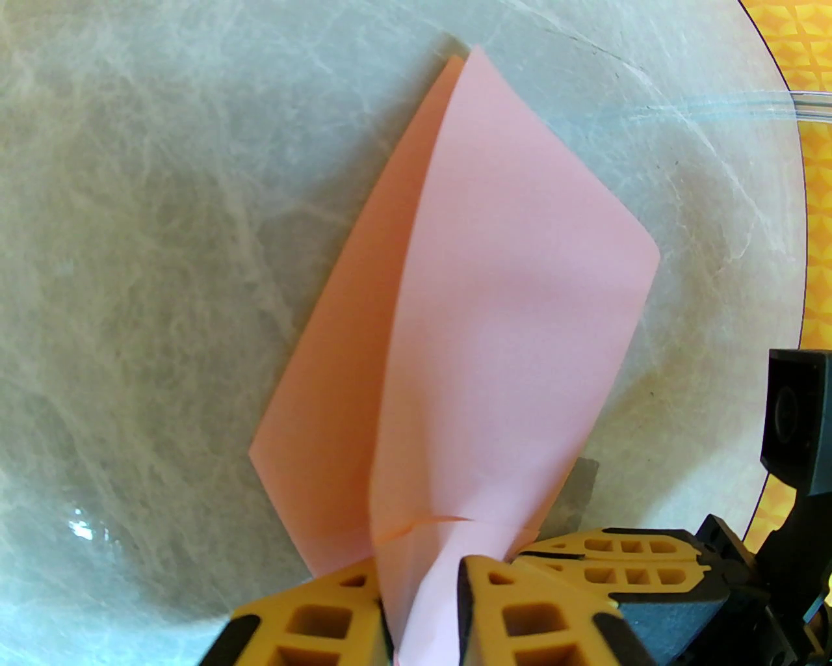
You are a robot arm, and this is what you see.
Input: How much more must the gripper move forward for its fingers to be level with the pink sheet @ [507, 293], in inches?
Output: Estimated 1.4 inches.
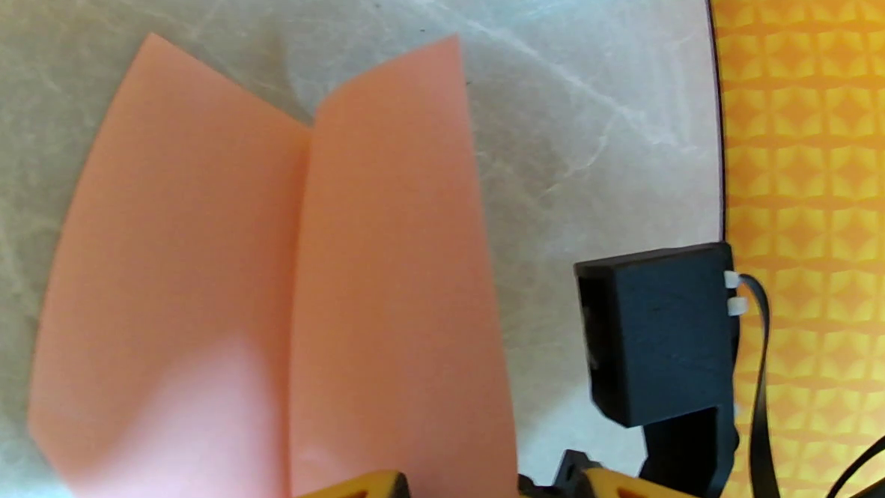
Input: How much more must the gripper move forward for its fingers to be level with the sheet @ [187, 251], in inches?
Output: Estimated 1.3 inches.
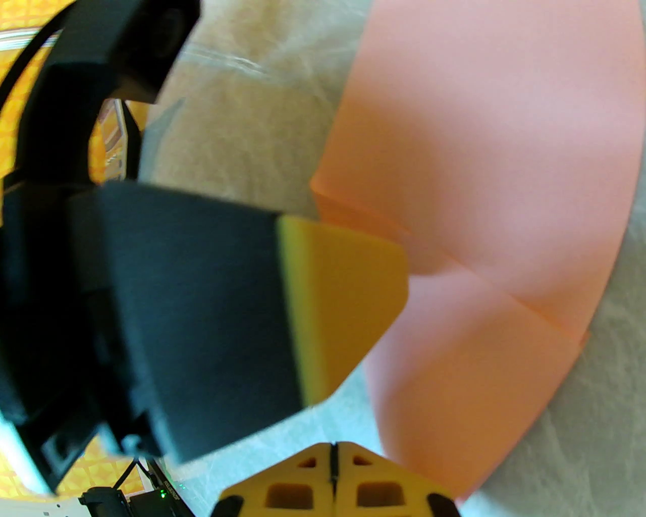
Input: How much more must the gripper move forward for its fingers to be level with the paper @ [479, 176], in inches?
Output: Estimated 1.0 inches.
